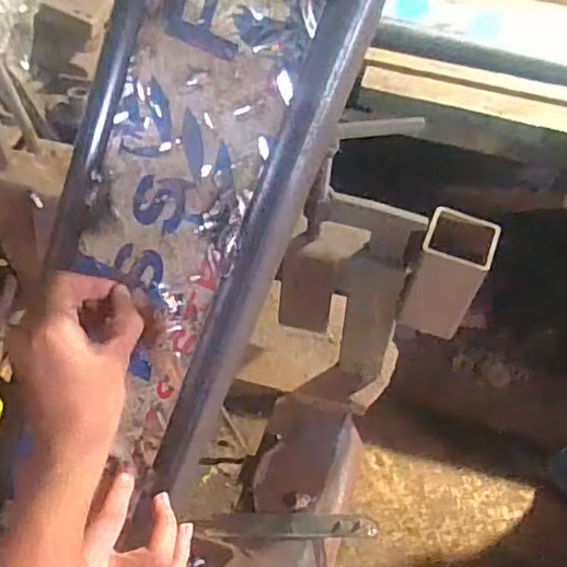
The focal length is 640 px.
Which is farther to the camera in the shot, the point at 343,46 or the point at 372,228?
the point at 372,228

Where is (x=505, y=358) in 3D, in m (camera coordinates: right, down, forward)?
(0.597, 0.209, 1.701)

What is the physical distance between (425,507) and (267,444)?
99.2 cm

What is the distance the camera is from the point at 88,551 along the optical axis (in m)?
0.392

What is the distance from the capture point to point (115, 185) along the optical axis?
423 mm

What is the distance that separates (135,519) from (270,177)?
26.0 cm

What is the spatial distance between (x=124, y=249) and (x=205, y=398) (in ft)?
0.371

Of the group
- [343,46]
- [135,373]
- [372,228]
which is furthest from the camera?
[372,228]

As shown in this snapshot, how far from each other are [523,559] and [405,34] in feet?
4.030

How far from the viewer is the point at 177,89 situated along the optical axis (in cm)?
40.5

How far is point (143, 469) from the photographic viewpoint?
1.470 feet

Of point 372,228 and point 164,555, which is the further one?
point 372,228

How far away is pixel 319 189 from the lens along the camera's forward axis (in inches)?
22.88

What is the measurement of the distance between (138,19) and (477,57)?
99.7 centimetres

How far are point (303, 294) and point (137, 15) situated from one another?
31.0cm

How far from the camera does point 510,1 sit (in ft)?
3.963

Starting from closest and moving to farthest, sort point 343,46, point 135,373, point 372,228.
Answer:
point 343,46 < point 135,373 < point 372,228

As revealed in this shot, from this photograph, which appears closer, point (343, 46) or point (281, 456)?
point (343, 46)

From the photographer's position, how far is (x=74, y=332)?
378mm

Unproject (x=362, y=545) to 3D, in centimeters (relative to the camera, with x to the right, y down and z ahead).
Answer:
(18.3, 60.5, 139.9)

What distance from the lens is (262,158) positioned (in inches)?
15.85

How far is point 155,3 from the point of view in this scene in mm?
402

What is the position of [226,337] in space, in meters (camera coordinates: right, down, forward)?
(-0.038, 0.039, 0.430)
